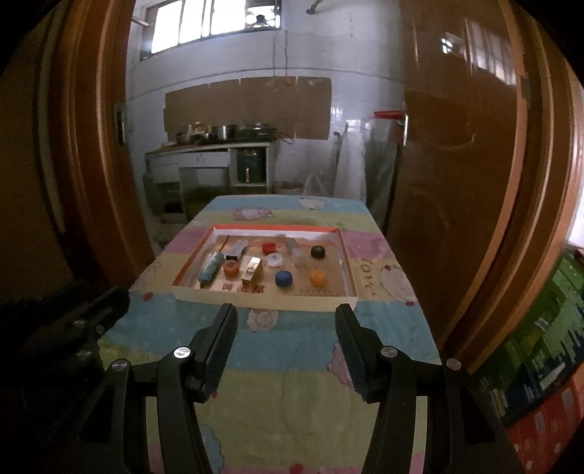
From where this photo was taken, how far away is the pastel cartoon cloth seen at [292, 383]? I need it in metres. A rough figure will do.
Around 0.24 metres.
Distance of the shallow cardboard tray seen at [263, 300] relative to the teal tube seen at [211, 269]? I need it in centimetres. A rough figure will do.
Around 13 centimetres.
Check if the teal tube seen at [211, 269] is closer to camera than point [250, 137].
Yes.
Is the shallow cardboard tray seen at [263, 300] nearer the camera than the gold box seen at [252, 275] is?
Yes.
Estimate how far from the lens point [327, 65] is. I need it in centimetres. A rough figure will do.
Around 161 centimetres.
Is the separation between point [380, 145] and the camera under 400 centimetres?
Yes.
